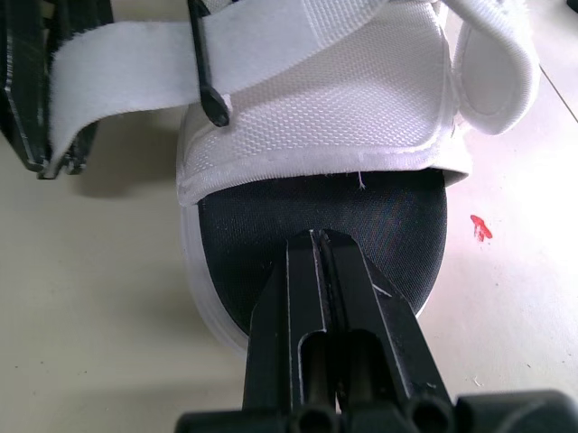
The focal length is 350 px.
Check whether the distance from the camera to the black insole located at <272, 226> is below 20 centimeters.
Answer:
Yep.
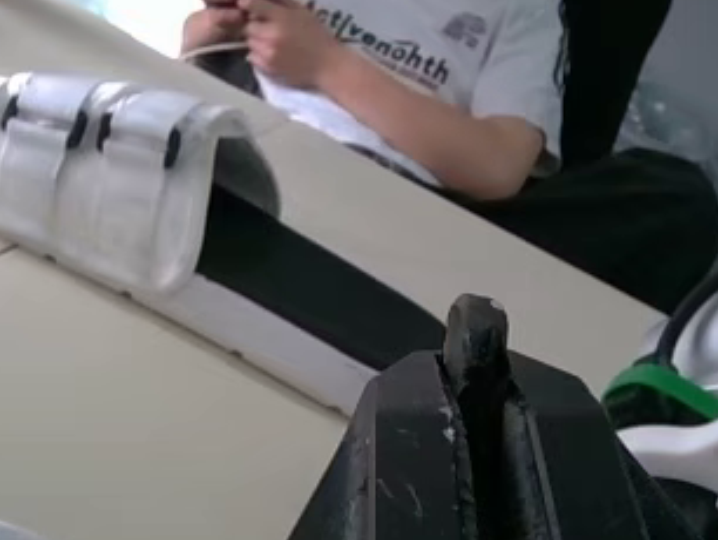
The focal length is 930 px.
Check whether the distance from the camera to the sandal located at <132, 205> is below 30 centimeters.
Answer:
Nope.
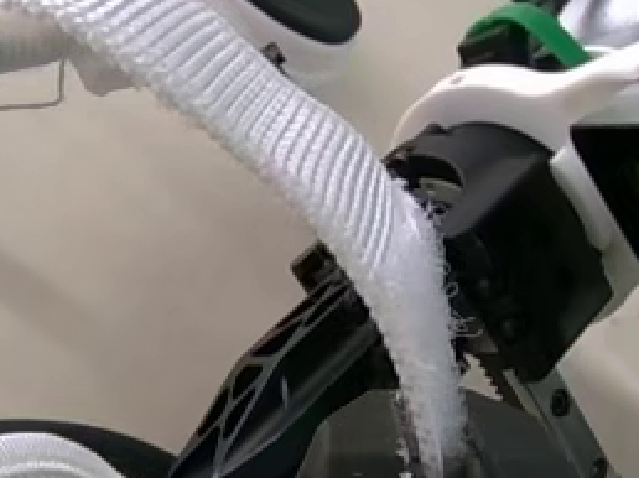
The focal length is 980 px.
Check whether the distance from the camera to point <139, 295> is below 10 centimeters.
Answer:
Nope.
